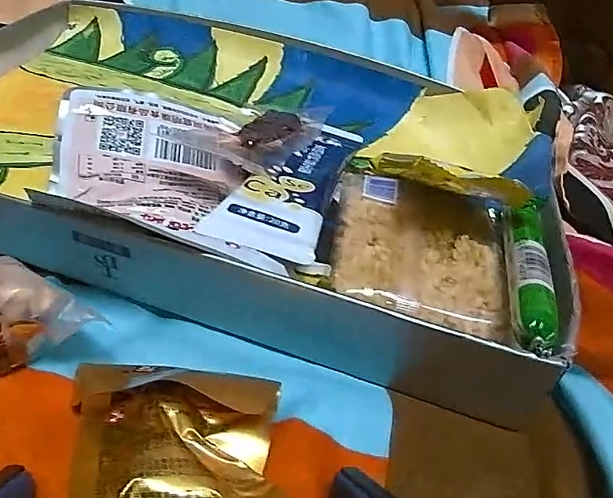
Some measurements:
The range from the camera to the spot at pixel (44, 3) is 42 centimeters.
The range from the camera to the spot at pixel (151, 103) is 29 centimeters.
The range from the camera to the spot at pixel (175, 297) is 21 centimeters.
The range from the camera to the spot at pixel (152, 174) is 26 centimeters.
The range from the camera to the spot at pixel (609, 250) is 24 centimeters.
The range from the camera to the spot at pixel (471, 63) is 44 centimeters.
